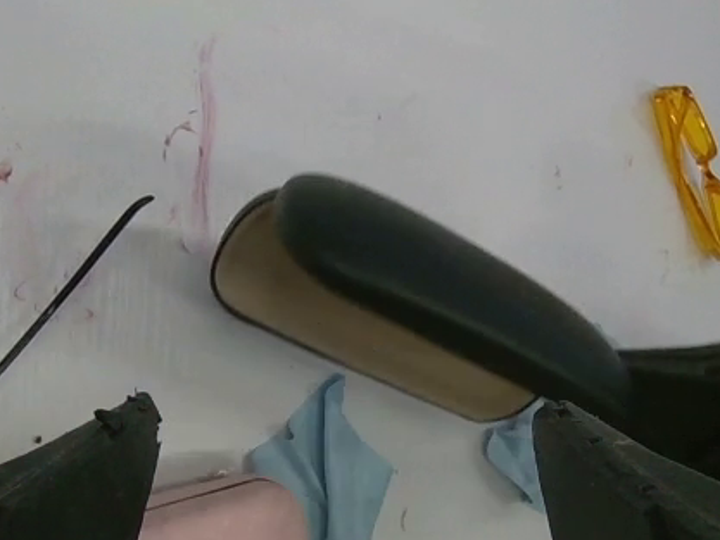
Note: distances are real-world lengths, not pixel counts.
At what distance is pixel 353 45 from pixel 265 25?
0.163 feet

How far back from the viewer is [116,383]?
0.27m

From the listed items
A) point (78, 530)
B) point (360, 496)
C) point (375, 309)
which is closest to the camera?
point (78, 530)

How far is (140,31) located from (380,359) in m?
0.17

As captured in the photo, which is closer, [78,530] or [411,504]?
[78,530]

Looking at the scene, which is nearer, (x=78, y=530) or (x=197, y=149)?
(x=78, y=530)

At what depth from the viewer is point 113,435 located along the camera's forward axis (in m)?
0.12

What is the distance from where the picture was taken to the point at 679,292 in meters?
0.51

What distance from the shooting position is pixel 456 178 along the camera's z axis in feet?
1.27

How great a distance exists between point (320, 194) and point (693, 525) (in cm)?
14.4

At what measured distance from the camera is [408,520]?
1.127ft

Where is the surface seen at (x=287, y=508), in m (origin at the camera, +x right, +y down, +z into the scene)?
(-0.030, 0.097, 0.270)

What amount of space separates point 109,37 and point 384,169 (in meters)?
0.14

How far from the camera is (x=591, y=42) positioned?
47.7 cm

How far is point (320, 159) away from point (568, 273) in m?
0.19

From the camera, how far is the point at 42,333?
25.6 centimetres

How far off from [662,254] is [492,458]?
0.23 m

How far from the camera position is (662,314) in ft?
1.63

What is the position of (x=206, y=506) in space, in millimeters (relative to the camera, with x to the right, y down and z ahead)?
(-57, 88, 247)

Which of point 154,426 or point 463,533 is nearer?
point 154,426

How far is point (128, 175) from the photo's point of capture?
0.925ft

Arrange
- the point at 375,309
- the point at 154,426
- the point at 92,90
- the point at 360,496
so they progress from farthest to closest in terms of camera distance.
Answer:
the point at 360,496
the point at 92,90
the point at 375,309
the point at 154,426

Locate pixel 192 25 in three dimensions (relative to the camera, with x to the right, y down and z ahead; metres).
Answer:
(-0.073, -0.106, 0.306)
